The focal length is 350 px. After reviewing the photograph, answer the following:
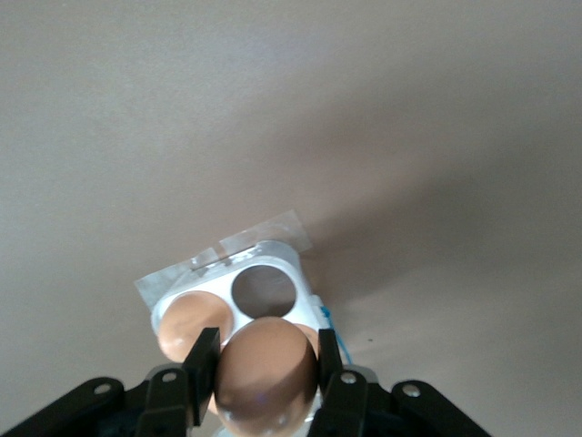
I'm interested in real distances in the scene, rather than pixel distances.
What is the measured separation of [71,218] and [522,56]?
12.08 inches

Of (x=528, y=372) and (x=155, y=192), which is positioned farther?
(x=528, y=372)

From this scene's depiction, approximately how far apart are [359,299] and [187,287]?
12.2cm

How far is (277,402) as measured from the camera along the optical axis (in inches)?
4.93

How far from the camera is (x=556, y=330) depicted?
0.26m

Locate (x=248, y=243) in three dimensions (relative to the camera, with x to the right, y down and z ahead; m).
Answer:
(-0.031, 0.016, 0.246)

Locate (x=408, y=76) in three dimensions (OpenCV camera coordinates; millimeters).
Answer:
(69, -86, 209)

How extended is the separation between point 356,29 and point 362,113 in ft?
0.15

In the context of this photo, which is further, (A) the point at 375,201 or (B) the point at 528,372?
(B) the point at 528,372

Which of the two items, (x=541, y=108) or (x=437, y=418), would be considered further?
(x=541, y=108)

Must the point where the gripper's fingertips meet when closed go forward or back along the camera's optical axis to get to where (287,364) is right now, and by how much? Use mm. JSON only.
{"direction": "back", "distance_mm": 30}

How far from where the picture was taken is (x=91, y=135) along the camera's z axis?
226 mm

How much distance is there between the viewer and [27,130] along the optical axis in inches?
8.89

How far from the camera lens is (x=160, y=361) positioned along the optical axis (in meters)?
0.28

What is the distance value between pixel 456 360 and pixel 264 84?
0.25 metres

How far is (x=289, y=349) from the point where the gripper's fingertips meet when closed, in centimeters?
2.8

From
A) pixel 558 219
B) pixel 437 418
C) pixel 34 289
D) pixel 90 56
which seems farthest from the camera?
pixel 34 289

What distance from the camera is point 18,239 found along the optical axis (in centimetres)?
25.1

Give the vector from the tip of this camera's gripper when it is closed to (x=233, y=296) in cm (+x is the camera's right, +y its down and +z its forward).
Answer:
(-2.7, -1.2, 5.8)

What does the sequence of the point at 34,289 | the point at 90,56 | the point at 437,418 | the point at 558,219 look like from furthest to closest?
the point at 34,289 → the point at 558,219 → the point at 90,56 → the point at 437,418

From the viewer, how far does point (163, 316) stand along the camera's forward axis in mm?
215

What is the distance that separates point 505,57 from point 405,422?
20.7 cm

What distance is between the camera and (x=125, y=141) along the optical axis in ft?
0.74

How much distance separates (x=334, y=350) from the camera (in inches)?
5.34

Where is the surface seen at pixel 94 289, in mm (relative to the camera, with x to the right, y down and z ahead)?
(-149, 52, 261)

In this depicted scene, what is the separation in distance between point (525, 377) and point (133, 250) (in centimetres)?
31.4

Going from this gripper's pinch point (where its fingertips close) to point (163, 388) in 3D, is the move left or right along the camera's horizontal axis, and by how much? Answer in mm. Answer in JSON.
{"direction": "left", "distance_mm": 30}
